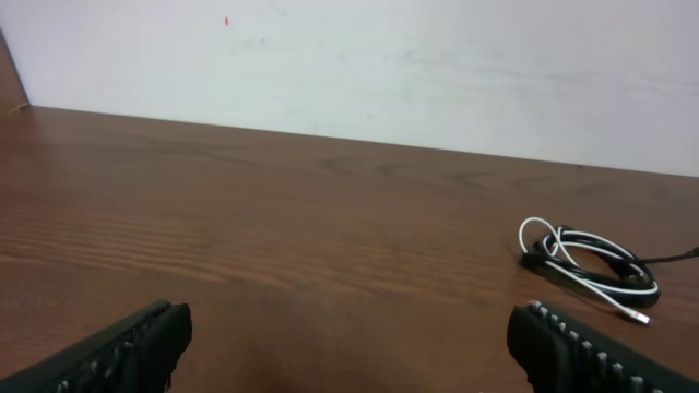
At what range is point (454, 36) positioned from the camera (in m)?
0.527

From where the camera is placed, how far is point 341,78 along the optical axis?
0.563 meters

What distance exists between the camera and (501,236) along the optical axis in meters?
0.417

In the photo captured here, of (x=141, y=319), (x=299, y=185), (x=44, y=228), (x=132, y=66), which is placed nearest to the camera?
(x=141, y=319)

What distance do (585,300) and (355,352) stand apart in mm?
236

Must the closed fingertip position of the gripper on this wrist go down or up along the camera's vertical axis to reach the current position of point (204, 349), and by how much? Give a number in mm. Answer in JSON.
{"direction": "down", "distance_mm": 78}

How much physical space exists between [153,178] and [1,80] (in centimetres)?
36.2

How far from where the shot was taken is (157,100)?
1.940ft

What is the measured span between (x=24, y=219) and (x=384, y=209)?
382 mm

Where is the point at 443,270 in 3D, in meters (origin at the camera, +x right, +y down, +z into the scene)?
(0.093, 0.074, 0.358)

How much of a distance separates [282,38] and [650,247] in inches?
22.43

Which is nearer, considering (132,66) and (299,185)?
(299,185)

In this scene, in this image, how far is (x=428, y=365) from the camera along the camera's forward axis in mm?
266

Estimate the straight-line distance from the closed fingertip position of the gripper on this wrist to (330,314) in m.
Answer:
0.212

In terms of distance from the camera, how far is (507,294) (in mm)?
337

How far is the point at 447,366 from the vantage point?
0.267 metres

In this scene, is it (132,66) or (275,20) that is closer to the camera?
(275,20)

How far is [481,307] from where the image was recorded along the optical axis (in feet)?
1.051

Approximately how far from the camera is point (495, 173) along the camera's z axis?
560 mm

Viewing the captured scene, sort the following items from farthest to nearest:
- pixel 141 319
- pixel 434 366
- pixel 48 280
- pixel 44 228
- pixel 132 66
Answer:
pixel 132 66 → pixel 44 228 → pixel 48 280 → pixel 434 366 → pixel 141 319

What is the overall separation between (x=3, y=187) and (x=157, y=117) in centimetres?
25.1

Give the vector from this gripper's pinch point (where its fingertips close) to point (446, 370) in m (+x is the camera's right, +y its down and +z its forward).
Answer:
(0.071, 0.096, 0.169)

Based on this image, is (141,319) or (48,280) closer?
(141,319)

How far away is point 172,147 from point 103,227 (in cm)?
19.2

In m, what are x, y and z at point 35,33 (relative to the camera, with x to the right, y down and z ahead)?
(-0.489, -0.253, 0.544)

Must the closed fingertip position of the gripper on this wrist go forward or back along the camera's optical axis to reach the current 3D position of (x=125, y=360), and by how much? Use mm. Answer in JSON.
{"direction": "back", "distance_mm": 21}

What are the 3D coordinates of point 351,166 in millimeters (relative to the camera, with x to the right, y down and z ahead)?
(-2, -45, 531)
